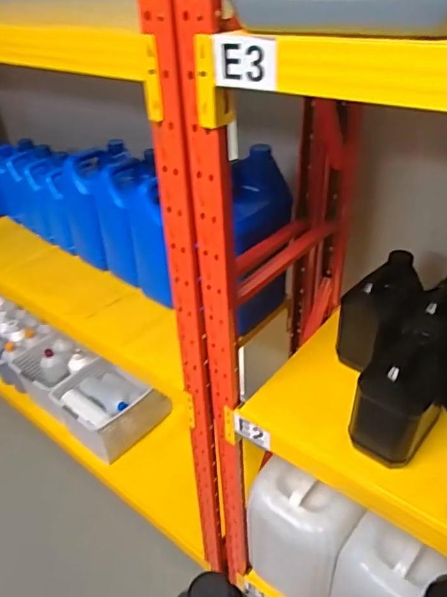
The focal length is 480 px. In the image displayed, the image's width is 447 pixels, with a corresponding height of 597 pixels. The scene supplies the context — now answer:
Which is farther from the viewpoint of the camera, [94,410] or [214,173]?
[94,410]

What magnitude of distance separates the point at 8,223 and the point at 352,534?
4.437 ft

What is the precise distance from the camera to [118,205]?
111.5 centimetres

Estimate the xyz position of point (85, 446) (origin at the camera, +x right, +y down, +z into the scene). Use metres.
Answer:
(-0.490, 0.526, 1.688)

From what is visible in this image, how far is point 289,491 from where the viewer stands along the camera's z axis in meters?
1.050

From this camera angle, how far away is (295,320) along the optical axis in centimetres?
121.2

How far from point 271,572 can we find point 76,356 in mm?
996

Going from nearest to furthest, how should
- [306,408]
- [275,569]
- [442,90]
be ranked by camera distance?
[442,90]
[306,408]
[275,569]

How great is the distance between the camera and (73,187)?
1178mm

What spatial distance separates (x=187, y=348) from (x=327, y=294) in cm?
41.3

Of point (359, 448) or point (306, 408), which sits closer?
point (359, 448)

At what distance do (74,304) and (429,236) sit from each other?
2.757ft

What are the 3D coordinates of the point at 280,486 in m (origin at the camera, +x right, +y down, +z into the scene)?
(0.127, 0.417, 1.063)

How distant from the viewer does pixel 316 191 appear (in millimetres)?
1014

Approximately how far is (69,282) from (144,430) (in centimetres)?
64.3

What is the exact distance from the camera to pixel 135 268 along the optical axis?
3.838 feet

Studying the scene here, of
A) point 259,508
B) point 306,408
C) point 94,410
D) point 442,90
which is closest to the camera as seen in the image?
point 442,90

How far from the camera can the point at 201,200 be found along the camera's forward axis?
67.7 cm

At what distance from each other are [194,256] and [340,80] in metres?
0.327

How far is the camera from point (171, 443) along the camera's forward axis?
1.740m

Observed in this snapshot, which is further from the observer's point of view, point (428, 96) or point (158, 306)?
point (158, 306)

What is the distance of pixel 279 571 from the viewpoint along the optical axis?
1202 mm

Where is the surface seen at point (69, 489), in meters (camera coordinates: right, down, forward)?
(-0.741, 0.919, 2.287)
